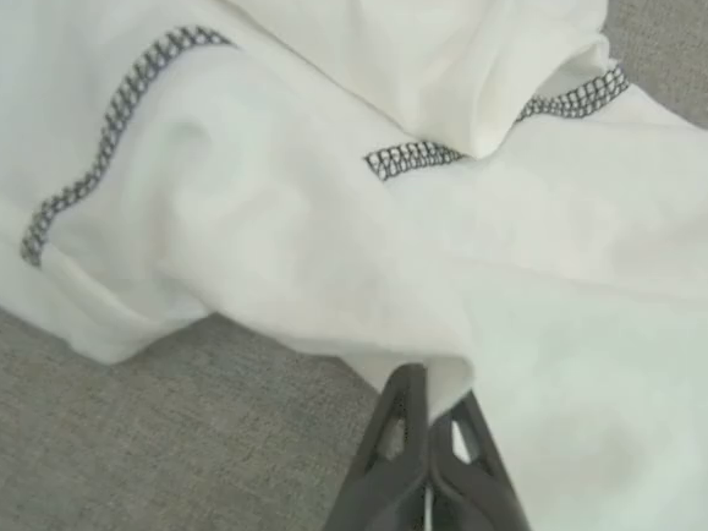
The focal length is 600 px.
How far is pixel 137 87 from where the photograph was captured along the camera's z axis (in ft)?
0.386

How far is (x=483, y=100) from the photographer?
0.458 feet

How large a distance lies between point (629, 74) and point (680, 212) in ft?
0.147

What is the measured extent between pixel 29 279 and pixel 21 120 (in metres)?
0.038

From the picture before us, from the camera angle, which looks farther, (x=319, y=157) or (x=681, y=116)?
(x=681, y=116)

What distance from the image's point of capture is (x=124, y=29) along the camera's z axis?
0.432 ft

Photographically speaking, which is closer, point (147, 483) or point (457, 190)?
point (147, 483)

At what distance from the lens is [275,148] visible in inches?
4.48

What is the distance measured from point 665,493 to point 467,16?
0.112 meters

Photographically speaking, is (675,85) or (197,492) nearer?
(197,492)

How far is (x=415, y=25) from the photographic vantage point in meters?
0.143

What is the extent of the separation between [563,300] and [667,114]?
0.219 feet

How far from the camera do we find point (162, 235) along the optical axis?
4.42 inches

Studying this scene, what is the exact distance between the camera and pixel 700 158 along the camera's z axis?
143mm

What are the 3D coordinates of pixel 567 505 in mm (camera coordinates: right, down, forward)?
(41, 46, 108)

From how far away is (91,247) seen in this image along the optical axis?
0.394ft

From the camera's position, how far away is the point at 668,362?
11.8cm

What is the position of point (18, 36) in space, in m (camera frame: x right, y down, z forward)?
(-0.078, -0.053, 0.152)

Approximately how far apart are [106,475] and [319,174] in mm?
73

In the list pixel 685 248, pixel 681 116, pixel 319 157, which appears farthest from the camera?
pixel 681 116

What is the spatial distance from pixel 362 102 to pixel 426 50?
0.062 feet

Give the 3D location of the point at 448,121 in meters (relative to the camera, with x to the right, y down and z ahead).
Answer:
(0.022, -0.032, 0.140)

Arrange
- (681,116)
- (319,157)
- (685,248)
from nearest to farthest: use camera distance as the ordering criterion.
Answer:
1. (319,157)
2. (685,248)
3. (681,116)
